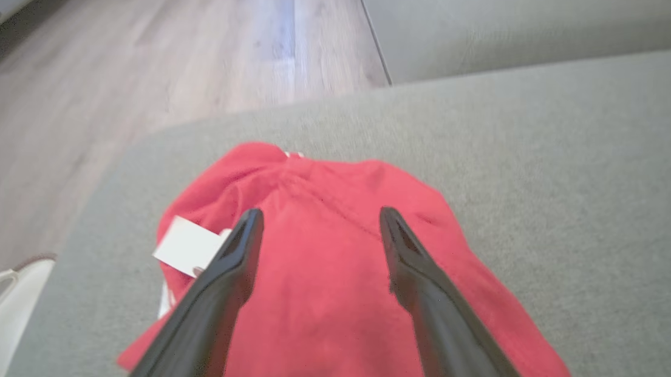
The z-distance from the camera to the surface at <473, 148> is 23.1 cm.
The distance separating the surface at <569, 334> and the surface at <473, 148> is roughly 13.3 cm.
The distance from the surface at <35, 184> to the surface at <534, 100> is 117.5 cm.
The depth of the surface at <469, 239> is 18.7 cm.
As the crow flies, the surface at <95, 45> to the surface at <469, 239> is 178.9 cm.
